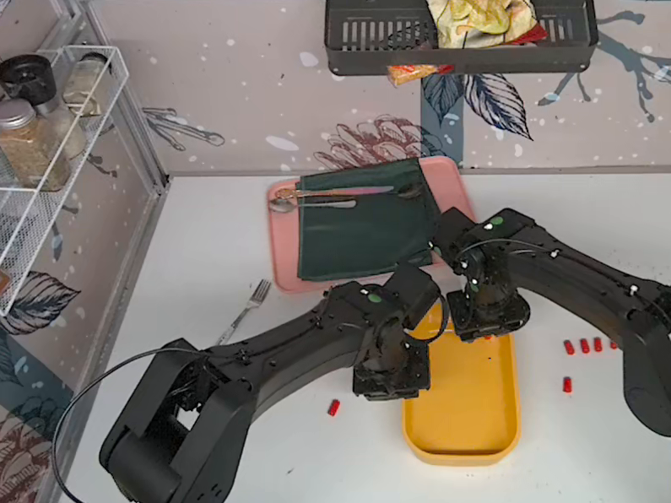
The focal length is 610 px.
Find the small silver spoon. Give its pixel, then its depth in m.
(279, 203), 1.166 m
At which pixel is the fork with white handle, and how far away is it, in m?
(258, 295), 1.052 m
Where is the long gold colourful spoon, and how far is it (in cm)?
(285, 190), 120.7 cm
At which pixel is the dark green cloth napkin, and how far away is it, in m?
(329, 238), 1.122 m
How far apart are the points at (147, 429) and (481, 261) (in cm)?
38.8
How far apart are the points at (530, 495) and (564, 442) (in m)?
0.097
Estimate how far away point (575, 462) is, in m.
0.866
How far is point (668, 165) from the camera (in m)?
1.276
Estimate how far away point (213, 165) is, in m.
1.266
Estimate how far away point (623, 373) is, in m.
0.589
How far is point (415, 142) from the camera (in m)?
1.241
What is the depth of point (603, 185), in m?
1.212
